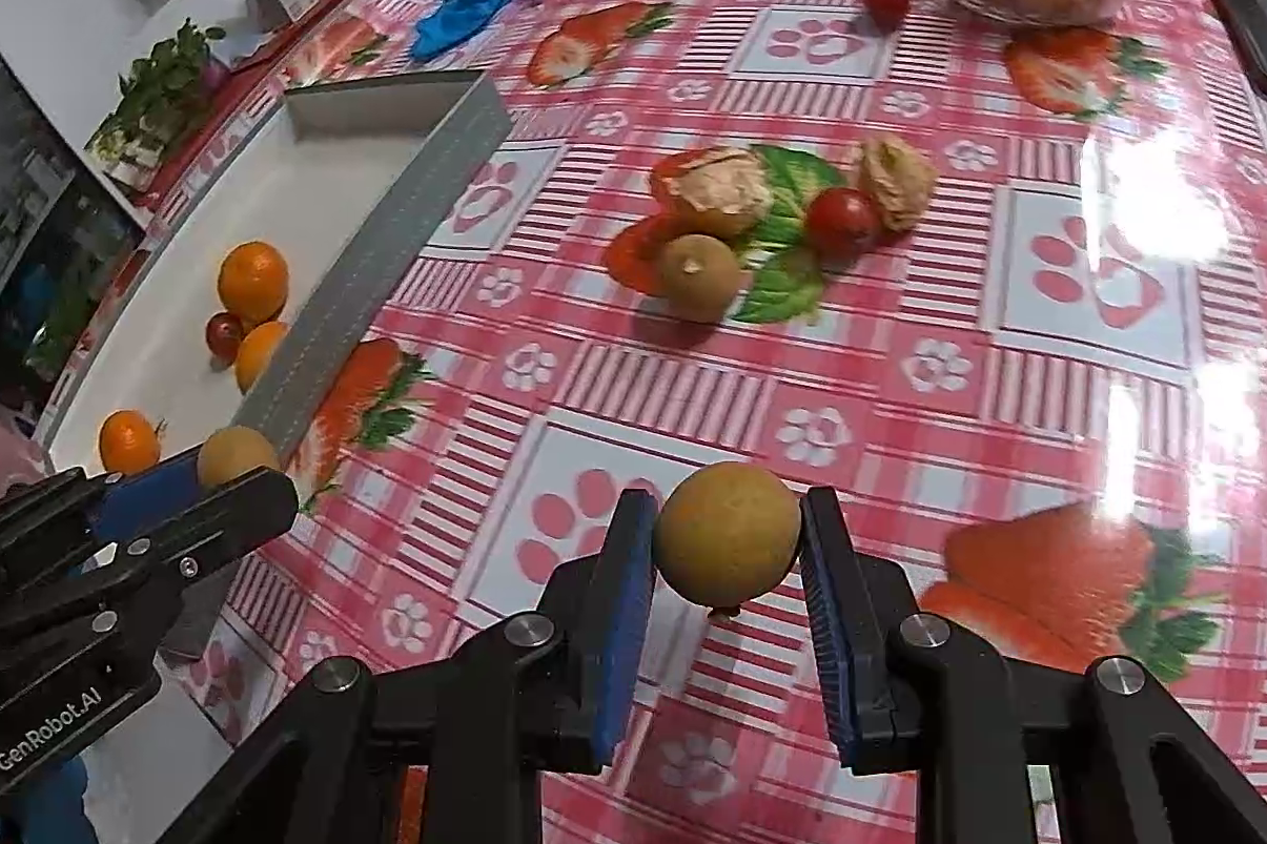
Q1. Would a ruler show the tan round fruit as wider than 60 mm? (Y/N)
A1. N

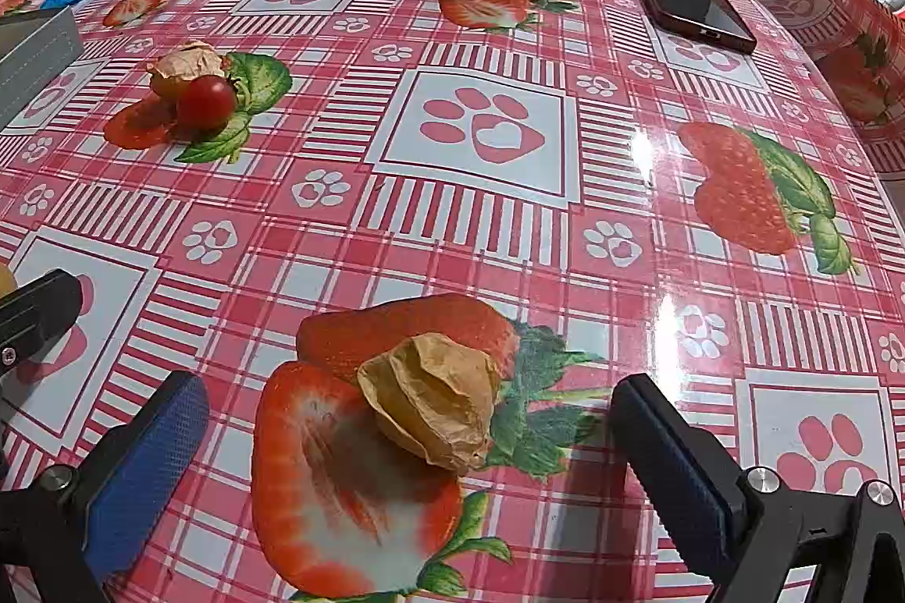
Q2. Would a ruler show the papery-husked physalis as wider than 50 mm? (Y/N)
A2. N

